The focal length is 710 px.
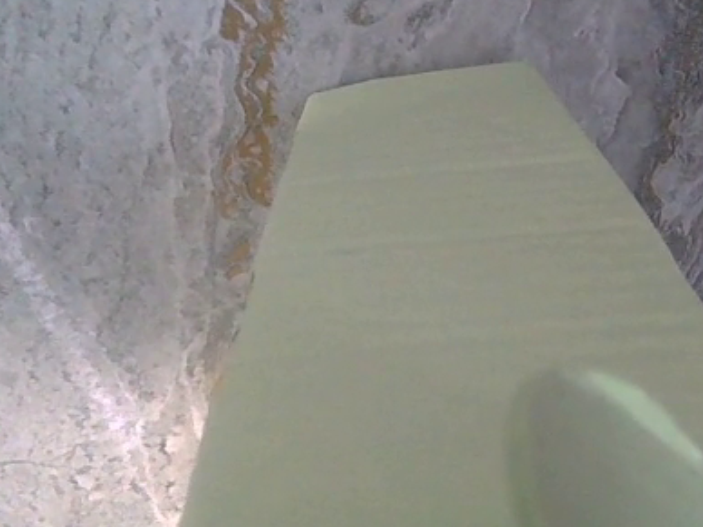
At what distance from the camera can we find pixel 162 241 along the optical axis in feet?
0.447

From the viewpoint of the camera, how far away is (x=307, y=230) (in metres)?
0.090

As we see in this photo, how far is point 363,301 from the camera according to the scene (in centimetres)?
7.6

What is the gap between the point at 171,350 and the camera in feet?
0.485

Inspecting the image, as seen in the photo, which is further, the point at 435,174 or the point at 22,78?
the point at 22,78

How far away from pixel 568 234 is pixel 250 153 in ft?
0.218

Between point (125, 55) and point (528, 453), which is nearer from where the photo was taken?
point (528, 453)

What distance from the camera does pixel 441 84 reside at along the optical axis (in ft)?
0.402

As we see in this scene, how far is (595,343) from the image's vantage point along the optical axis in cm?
6.7

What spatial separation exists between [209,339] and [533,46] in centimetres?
8.4

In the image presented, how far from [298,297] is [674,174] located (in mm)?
98

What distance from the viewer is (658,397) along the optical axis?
6.1 cm

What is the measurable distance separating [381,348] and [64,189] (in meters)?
0.082

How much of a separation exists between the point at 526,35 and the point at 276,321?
0.255 ft

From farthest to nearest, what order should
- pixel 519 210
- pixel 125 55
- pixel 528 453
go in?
pixel 125 55 > pixel 519 210 > pixel 528 453

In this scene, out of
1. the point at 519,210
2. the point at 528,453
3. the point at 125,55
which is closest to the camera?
the point at 528,453

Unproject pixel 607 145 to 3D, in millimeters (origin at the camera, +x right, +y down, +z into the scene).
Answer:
(50, -23, 136)

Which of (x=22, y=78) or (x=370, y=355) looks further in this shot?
(x=22, y=78)

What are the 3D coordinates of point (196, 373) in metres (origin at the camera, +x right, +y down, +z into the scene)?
(-0.032, 0.023, 0.151)

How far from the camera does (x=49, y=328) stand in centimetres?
14.2

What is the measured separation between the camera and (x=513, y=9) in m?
0.122

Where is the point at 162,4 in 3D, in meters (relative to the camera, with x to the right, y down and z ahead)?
(-0.029, -0.040, 0.117)
